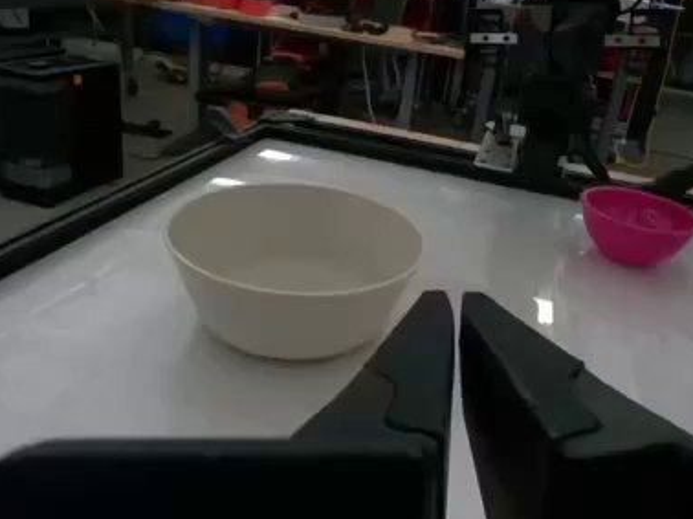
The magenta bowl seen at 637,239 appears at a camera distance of 54.3cm.
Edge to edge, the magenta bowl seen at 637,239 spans 9.3cm.
